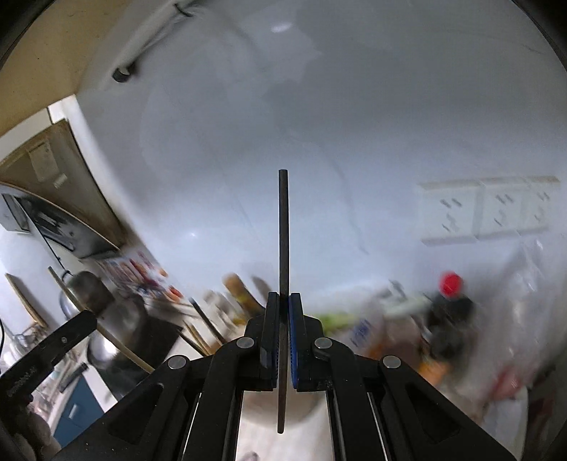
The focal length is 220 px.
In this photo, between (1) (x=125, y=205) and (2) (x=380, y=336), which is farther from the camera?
(1) (x=125, y=205)

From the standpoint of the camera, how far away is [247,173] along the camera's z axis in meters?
0.301

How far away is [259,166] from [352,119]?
0.445 feet

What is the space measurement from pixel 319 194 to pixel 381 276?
0.168m

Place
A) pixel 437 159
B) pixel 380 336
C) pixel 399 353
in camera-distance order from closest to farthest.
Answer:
pixel 437 159
pixel 399 353
pixel 380 336

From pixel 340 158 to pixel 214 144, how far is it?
0.173 meters

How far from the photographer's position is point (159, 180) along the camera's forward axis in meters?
0.370

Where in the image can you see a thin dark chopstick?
[284,231]

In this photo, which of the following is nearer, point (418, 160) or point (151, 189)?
point (418, 160)

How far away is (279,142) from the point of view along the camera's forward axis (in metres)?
0.258

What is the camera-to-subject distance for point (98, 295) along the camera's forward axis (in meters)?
0.728

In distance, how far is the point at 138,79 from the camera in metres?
0.246

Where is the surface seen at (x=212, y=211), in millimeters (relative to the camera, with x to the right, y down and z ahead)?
(-122, -33, 370)

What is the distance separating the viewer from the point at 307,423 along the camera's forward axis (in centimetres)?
31.6

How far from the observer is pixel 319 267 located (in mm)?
362

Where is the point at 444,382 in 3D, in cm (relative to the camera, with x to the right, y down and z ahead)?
(24.1, 22.1, 20.4)

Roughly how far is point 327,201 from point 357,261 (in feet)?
0.360

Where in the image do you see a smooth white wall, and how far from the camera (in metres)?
(357,124), 0.213 metres

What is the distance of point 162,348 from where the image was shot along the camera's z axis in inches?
24.39
